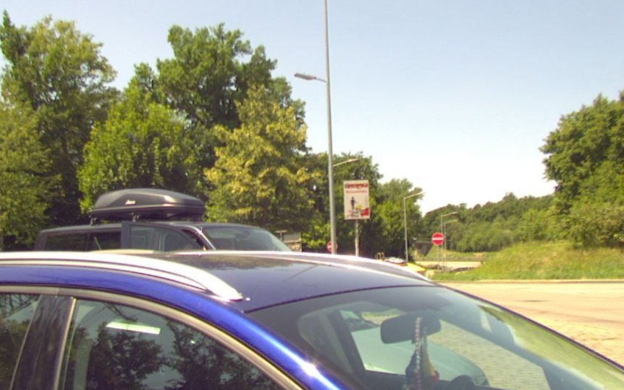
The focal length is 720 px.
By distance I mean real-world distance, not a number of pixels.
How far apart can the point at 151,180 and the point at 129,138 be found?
2.28 m

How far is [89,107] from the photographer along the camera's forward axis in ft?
174

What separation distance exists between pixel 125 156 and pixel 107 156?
4.04 ft

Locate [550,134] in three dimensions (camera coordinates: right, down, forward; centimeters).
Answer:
(1608, -390, 5227)

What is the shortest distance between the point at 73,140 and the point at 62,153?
6.56 m

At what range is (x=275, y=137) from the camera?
24.5 m

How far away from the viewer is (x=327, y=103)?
91.0 feet

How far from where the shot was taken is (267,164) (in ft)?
80.4

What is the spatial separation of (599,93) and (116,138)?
3308cm

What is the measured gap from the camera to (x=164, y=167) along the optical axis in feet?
114

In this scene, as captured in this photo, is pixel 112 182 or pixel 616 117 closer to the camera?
pixel 112 182

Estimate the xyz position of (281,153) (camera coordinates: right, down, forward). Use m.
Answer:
(-1.10, -1.36, 24.70)

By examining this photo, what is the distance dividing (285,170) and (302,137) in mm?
1708

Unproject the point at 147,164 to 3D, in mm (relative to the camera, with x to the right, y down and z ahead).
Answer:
(-7998, -1427, 34227)

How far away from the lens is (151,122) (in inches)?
1422

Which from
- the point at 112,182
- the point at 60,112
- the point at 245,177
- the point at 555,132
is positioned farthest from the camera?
the point at 555,132

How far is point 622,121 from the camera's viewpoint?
158 ft

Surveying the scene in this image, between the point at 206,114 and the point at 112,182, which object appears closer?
the point at 112,182

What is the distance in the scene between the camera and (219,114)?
7153 centimetres

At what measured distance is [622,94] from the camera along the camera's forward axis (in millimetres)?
53052

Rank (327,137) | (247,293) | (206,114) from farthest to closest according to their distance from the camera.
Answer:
1. (206,114)
2. (327,137)
3. (247,293)

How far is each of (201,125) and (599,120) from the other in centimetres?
3812

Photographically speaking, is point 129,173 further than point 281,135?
Yes
